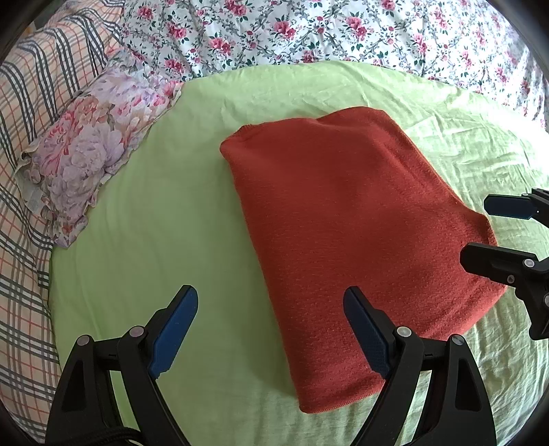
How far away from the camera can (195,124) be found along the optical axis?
353 mm

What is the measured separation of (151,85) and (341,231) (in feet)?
1.91

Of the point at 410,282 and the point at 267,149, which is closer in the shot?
the point at 410,282

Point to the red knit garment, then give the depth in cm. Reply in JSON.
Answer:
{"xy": [346, 247], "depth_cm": 17.0}

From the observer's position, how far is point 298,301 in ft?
0.51

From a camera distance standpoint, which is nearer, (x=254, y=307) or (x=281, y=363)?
(x=281, y=363)

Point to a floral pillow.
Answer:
(93, 164)

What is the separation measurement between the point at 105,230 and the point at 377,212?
1.341 ft

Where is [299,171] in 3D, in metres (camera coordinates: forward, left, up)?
(0.217, -0.030, 0.061)

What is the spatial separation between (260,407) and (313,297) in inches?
4.82

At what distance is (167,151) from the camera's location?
1.117ft

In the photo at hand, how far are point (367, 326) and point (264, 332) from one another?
0.13m

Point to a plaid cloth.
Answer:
[31,102]

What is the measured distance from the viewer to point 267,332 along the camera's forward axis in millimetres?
184

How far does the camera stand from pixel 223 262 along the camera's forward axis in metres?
0.23

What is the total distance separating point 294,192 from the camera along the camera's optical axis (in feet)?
0.67

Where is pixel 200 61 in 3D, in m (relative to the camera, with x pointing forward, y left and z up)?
(0.374, 0.172, 0.409)

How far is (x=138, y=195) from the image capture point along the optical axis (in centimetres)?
30.9

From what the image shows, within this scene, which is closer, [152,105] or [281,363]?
[281,363]

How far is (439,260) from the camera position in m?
0.14
